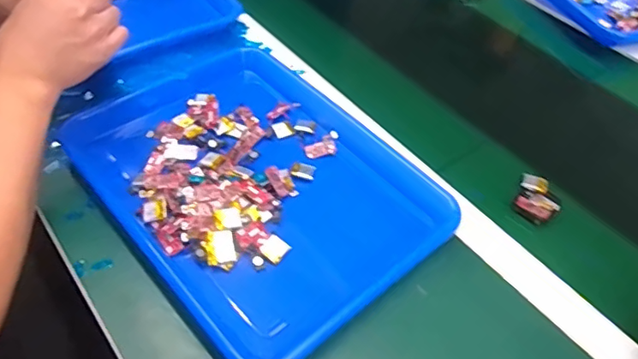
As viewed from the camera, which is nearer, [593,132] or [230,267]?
[230,267]

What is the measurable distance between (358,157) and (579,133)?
3.096 feet

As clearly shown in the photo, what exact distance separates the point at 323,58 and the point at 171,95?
726 mm

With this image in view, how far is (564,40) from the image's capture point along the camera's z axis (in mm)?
799

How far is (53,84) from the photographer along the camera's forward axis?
446 millimetres

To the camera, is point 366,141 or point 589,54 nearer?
point 366,141

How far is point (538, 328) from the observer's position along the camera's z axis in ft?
1.484

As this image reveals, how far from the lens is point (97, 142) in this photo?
526 millimetres

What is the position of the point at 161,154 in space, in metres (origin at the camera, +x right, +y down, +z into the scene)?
(-0.152, -0.024, 0.518)

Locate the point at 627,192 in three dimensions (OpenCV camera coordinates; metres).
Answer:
(0.696, 0.029, 1.221)

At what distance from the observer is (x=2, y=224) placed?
1.318 feet

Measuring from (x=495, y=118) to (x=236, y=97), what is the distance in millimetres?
939

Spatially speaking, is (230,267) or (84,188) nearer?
(230,267)

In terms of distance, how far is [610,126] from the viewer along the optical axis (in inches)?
48.85

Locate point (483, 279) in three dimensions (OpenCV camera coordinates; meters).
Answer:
(0.146, 0.089, 0.481)

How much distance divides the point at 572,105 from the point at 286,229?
1.044 metres

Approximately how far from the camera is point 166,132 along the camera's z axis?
0.537 metres

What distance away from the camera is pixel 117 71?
1.949 ft

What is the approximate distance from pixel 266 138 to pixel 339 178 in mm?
87

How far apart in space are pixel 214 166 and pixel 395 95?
2.952 feet

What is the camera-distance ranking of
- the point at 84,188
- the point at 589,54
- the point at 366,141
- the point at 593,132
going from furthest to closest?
1. the point at 593,132
2. the point at 589,54
3. the point at 366,141
4. the point at 84,188

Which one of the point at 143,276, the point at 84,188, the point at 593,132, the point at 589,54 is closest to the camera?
the point at 143,276

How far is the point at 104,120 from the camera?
1.771 feet
